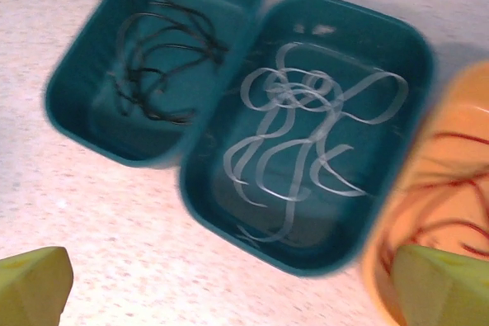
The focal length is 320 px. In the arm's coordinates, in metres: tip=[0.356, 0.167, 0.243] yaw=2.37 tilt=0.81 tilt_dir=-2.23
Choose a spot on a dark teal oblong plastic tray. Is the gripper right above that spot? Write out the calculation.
Dark teal oblong plastic tray: at (352, 41)
Where the gripper would land: (256, 260)
Gap right in the picture ≈ 0.108 m
Gap up in the picture ≈ 0.212 m
Picture right, in the arm's axes = (cos(yaw), sin(yaw)) = (cos(2.37), sin(2.37)) = (-0.717, 0.697)
Picture up, in the arm's axes = (-sin(yaw), cos(yaw)) = (-0.697, -0.717)
Move = gap right · picture right + gap up · picture up = 0.108 · (-0.717, 0.697) + 0.212 · (-0.697, -0.717) = (-0.225, -0.077) m
New position = tip + move = (0.356, 0.167) + (-0.225, -0.077) = (0.131, 0.090) m
Distance to move = √((-0.225)² + (-0.077)²) = 0.238 m
Lined up (within 0.02 m)? 0.238 ≥ 0.02, so no
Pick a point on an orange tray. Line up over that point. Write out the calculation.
Orange tray: at (436, 208)
Where the gripper would land: (256, 260)
Gap right in the picture ≈ 0.167 m
Gap up in the picture ≈ 0.043 m
Picture right, in the arm's axes = (cos(yaw), sin(yaw)) = (cos(2.37), sin(2.37)) = (-0.717, 0.697)
Picture up, in the arm's axes = (-sin(yaw), cos(yaw)) = (-0.697, -0.717)
Move = gap right · picture right + gap up · picture up = 0.167 · (-0.717, 0.697) + 0.043 · (-0.697, -0.717) = (-0.150, 0.086) m
New position = tip + move = (0.356, 0.167) + (-0.150, 0.086) = (0.206, 0.253) m
Distance to move = √((-0.150)² + 0.086²) = 0.173 m
Lined up before moving (within 0.02 m)? 0.173 ≥ 0.02, so no
